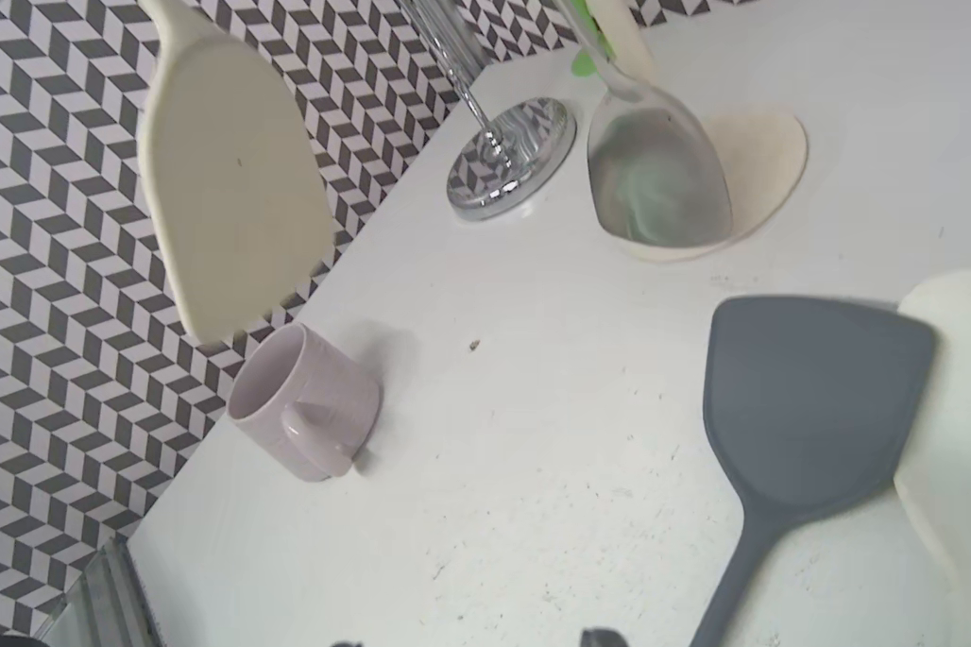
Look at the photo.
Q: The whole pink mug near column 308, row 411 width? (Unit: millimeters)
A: 126 mm
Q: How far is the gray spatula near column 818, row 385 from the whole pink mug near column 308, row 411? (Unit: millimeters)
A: 329 mm
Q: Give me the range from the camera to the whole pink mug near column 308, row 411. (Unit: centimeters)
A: 47.7 cm
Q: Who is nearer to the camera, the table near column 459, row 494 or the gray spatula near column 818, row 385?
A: the gray spatula
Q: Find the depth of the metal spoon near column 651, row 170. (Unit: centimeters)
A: 38.6 cm
